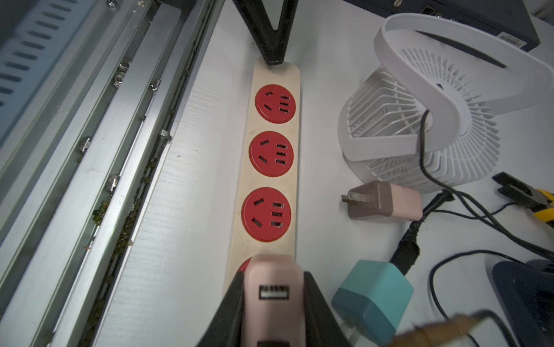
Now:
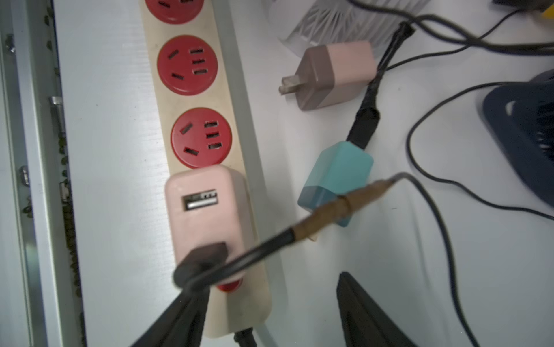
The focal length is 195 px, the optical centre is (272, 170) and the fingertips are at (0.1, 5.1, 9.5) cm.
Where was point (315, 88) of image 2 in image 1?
[375, 211]
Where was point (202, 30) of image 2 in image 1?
[288, 133]
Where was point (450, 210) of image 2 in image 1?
out of view
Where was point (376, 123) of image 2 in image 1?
[416, 257]
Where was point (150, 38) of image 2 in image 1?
[249, 125]
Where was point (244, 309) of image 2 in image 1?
out of view
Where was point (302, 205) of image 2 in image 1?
[337, 307]
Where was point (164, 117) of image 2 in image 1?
[242, 186]
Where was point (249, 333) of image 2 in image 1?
out of view
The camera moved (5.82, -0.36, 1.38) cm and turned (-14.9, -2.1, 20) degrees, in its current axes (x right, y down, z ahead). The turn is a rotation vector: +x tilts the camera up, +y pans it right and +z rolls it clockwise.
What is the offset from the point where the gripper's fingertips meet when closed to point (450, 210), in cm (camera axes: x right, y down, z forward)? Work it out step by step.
In image 1: out of view, so can't triangulate
Estimated depth: about 16.7 cm
Right of the camera: about 15.3 cm
Down from the camera: about 3.2 cm
Offset = (right, down, depth) - fingertips = (15.3, 3.2, 16.7) - (0.1, 5.1, 9.5) = (15.2, -1.9, 7.2) cm
Would closing now pinch that exact spot? no
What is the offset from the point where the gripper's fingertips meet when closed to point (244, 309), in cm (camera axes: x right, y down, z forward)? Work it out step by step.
In image 1: out of view, so can't triangulate
Estimated depth: about 11.8 cm
Right of the camera: about -1.7 cm
Down from the camera: about 7.8 cm
Offset = (right, down, depth) - fingertips = (-1.7, 7.8, 11.8) - (0.1, 5.1, 9.5) = (-1.8, 2.7, 2.3) cm
Would closing now pinch that exact spot? no
